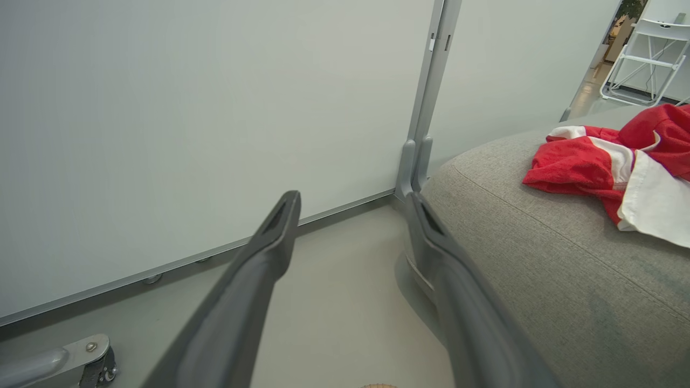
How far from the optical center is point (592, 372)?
274 millimetres

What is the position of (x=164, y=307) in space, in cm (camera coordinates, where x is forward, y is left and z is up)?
(51.4, 36.7, -24.8)

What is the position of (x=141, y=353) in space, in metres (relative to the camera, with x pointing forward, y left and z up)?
(0.441, 0.363, -0.300)

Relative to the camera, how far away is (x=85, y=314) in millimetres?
483

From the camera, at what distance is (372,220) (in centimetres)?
77.8

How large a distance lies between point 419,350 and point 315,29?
61.0 centimetres

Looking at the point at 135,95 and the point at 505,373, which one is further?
the point at 135,95

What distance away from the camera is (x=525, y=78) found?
859 millimetres

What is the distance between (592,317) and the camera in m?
0.270

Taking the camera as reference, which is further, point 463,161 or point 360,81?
point 360,81

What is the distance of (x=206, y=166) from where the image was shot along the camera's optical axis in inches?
18.10

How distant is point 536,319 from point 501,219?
0.131m

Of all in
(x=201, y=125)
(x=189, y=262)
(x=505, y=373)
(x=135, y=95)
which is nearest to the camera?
(x=505, y=373)

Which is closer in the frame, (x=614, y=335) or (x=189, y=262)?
(x=614, y=335)

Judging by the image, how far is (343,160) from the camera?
626 mm

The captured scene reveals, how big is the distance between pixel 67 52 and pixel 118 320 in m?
0.476

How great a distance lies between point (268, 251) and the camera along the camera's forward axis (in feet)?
0.245

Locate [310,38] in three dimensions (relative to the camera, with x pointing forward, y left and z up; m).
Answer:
(0.444, 0.061, 0.251)

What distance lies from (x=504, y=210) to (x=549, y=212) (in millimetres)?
51

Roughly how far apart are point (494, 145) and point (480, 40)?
0.359 metres

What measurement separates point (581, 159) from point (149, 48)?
566 mm

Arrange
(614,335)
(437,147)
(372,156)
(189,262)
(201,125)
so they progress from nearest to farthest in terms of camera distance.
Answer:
(614,335)
(201,125)
(189,262)
(372,156)
(437,147)

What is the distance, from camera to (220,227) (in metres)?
0.539
